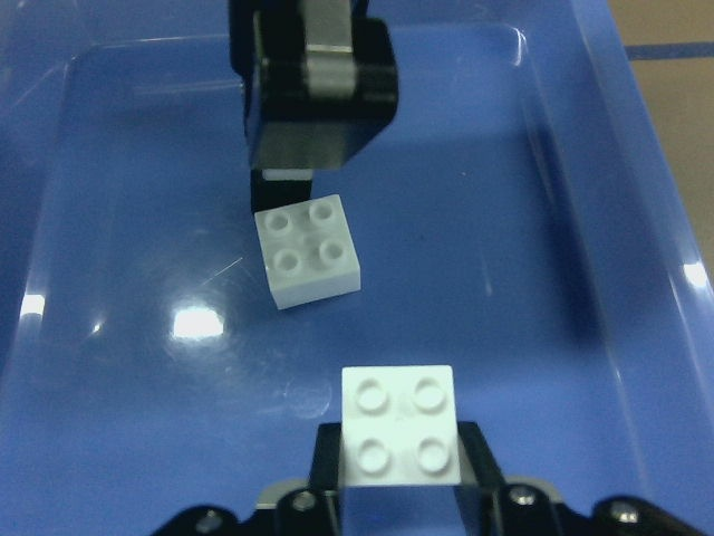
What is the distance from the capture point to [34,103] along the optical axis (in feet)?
0.734

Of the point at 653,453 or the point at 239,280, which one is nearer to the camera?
the point at 653,453

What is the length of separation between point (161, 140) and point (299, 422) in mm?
137

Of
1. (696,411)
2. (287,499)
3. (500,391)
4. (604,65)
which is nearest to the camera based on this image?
(287,499)

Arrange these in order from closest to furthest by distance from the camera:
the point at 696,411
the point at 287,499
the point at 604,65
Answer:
the point at 287,499, the point at 696,411, the point at 604,65

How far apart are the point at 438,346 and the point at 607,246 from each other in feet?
0.244

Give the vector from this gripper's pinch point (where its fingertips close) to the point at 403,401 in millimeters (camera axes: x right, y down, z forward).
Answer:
(0, -21, -17)

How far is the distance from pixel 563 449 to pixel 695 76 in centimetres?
18.8

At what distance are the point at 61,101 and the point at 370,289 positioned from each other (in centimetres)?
16.8

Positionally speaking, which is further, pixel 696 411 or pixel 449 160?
pixel 449 160

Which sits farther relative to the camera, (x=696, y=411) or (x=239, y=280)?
(x=239, y=280)

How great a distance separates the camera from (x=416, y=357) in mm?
188

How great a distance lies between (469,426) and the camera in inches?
5.69

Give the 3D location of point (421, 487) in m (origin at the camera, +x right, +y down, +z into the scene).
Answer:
(0.015, 0.053, 0.125)

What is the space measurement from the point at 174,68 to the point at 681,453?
10.03 inches

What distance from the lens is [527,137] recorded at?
22.7cm

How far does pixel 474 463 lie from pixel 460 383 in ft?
0.203

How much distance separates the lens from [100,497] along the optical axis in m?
0.171

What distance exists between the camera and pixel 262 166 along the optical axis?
14.1cm

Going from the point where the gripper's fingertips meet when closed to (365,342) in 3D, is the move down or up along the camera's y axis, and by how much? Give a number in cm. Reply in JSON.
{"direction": "up", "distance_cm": 3.0}

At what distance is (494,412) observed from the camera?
0.181 m

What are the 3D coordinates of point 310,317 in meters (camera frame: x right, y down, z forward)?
(-0.018, 0.019, 0.195)

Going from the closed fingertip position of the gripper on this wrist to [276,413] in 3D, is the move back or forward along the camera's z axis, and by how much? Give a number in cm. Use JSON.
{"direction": "forward", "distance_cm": 2.0}

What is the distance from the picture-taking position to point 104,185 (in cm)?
21.9

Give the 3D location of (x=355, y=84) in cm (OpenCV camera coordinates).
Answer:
(-0.1, -3.5, 9.9)

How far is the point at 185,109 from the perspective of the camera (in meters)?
0.235

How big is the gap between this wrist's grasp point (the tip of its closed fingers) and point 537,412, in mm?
55
